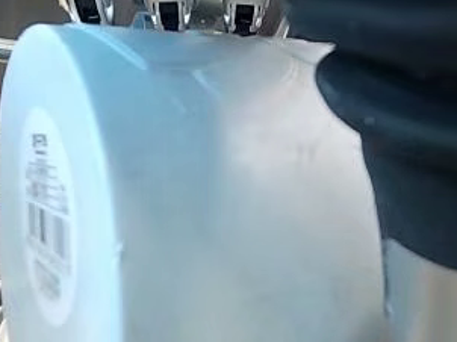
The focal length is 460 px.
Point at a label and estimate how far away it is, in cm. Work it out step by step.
Position in the image: (47, 233)
Opposite edges: (43, 110), (52, 323)
Size in pixels = sqrt((52 - 43)^2 + (323 - 110)^2) = 213 px
Actual size: about 4.4 cm
Distance from the camera = focal length * actual size / size in pixels = 460 * 4.4 / 213 = 9.5 cm
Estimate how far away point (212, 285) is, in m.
0.073
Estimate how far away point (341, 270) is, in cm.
8.9
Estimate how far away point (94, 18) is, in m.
0.156
